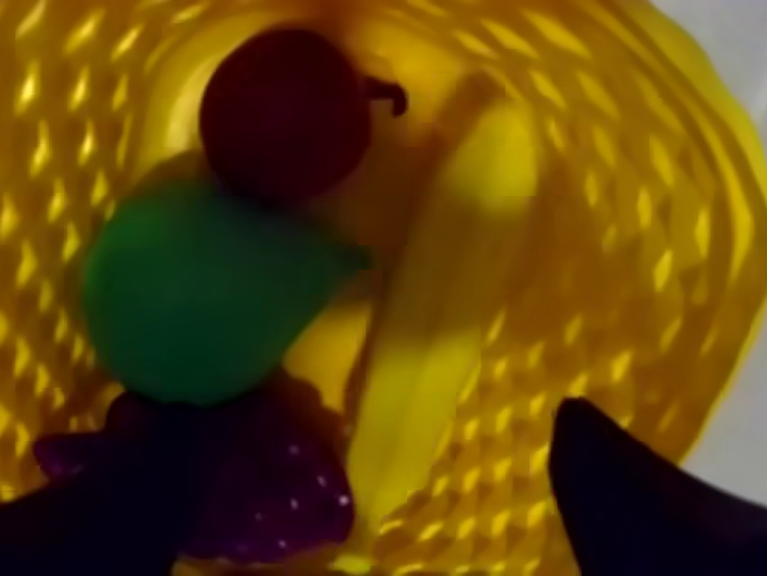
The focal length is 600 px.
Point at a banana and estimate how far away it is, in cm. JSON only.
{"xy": [443, 307], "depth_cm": 18.6}
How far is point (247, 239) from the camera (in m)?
0.149
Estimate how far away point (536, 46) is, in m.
0.136
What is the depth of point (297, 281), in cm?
16.0
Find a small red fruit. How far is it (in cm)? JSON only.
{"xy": [287, 112], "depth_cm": 14.0}
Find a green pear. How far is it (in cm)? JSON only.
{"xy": [198, 291], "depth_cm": 14.2}
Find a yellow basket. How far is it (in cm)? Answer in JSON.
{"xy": [663, 230], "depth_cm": 15.0}
